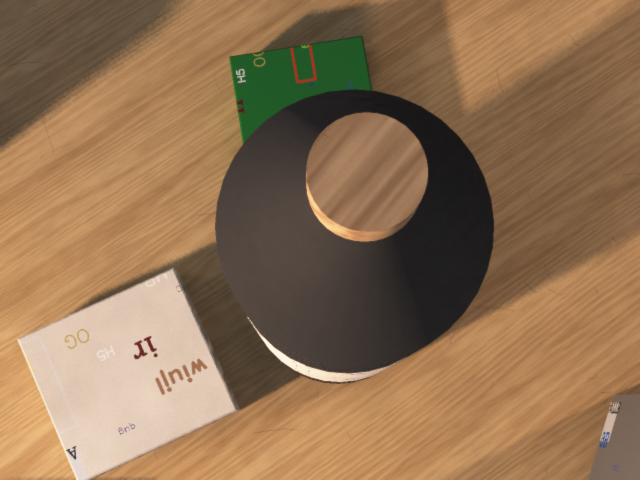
> For this image, determine the depth of the surface at (330, 117). In millimetres, please. Format: JSON
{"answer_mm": 327}
> What distance separates the surface at (124, 350) from the bottle near (353, 232)? In millimetres, please. Format: JSON
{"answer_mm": 298}
> What's the depth of the surface at (151, 296) in this frame? In millimetres, please. Format: JSON
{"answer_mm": 555}
> At what distance from the camera does the bottle near (353, 232) appear? In millimetres, please. Format: JSON
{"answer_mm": 277}
